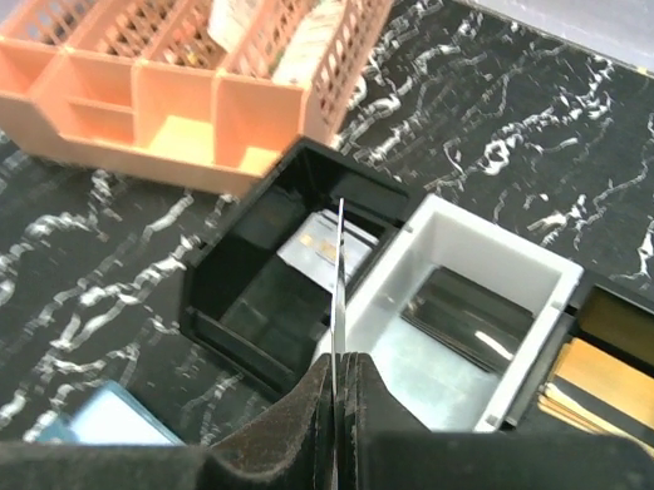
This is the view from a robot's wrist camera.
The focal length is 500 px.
If a card slides sideways across the lens and the thin credit card seen at 313,252 is still visible after the black card seen at 467,317 is hidden, which side did the card come from, left or right?
right
Tapping the white tray seen at 536,271 on its right edge sends it which way, toward the centre or away from the centre of the image?
toward the centre
Drag the white tray seen at 536,271 horizontally toward the nearest side edge of the frame. Which of its sides is at the back, left or right?
left
With x increasing toward the image's left edge, which of the black card seen at 467,317 or the thin credit card seen at 313,252 has the smaller x?
the black card
